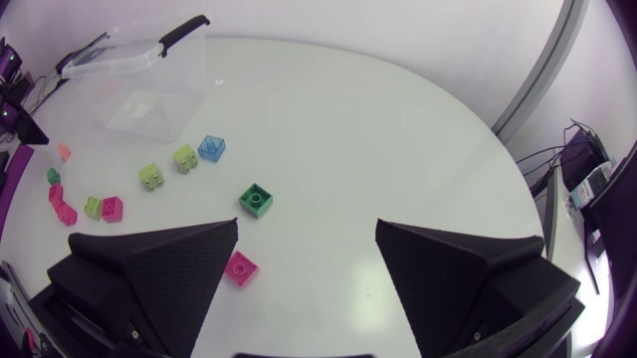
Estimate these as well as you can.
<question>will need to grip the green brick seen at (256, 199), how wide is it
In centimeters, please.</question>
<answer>roughly 4 cm</answer>
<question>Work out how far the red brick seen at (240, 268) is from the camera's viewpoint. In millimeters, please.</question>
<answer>roughly 230 mm</answer>
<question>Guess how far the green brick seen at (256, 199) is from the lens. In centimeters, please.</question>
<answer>roughly 29 cm</answer>
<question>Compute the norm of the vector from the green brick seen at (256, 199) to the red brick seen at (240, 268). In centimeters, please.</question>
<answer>roughly 9 cm</answer>
